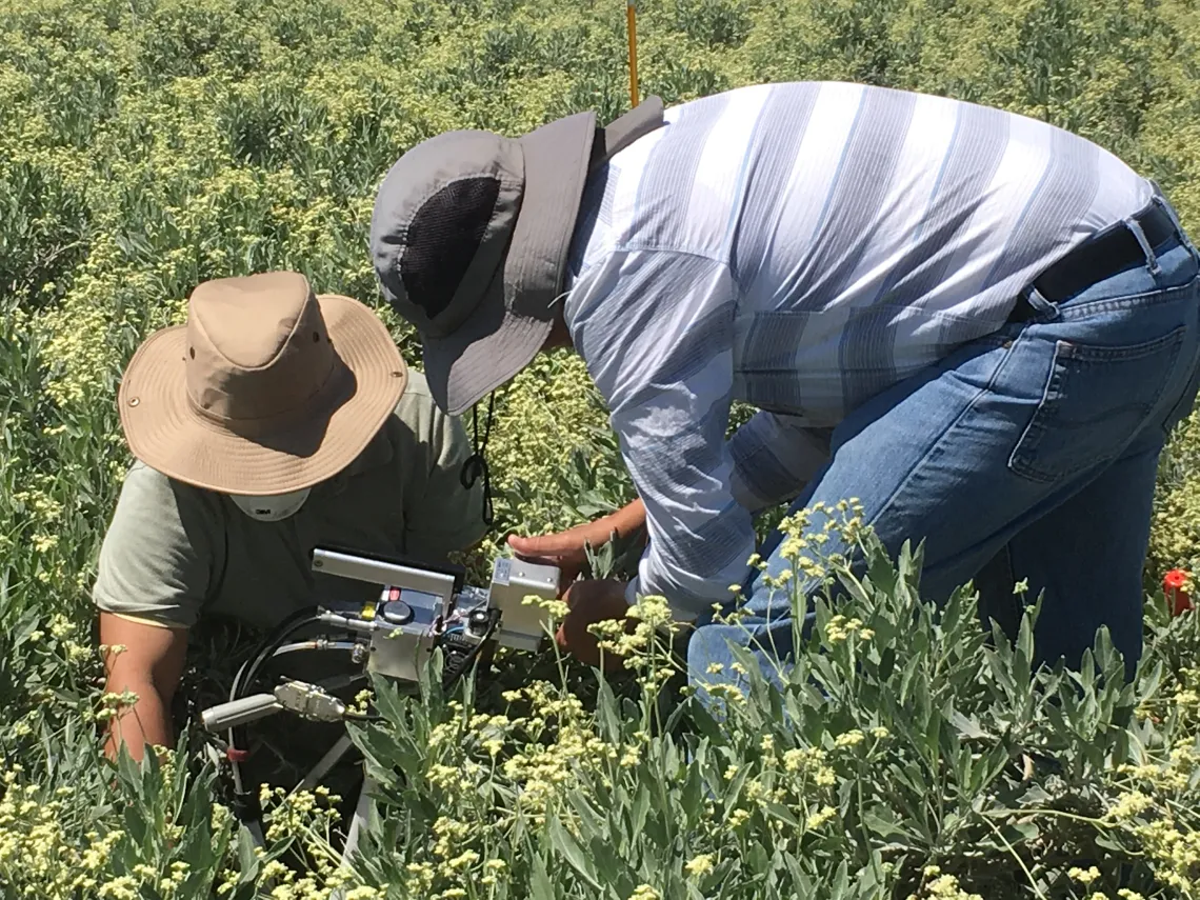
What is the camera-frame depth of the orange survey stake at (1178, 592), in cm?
327.3
